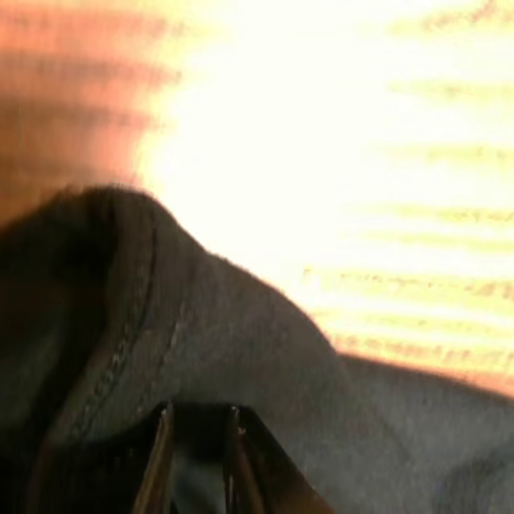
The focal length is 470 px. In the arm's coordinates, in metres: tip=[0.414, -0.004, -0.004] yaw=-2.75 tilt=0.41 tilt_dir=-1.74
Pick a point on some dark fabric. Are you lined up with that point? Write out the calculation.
Dark fabric: at (87, 321)
Where the gripper would land: (190, 409)
Gap right in the picture ~ -0.021 m
Gap up in the picture ~ 0.020 m
Picture right, in the arm's axes = (cos(yaw), sin(yaw)) = (cos(-2.75), sin(-2.75)) = (-0.924, -0.382)
Picture up, in the arm's axes = (-sin(yaw), cos(yaw)) = (0.382, -0.924)
Move = gap right * picture right + gap up * picture up = -0.021 * (-0.924, -0.382) + 0.020 * (0.382, -0.924) = (0.027, -0.010) m
New position = tip + move = (0.414, -0.004) + (0.027, -0.010) = (0.441, -0.014) m
Distance to move = sqrt(0.027**2 + (-0.010)**2) = 0.029 m
Lined up (within 0.02 m)? 0.029 >= 0.02, so no
